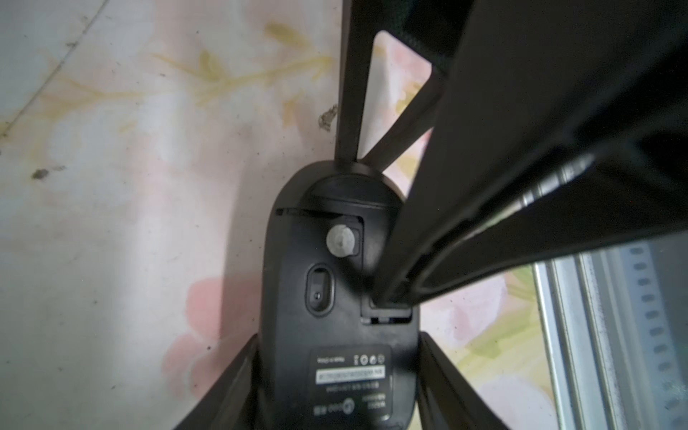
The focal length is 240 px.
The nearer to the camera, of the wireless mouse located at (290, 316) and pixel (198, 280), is the wireless mouse located at (290, 316).
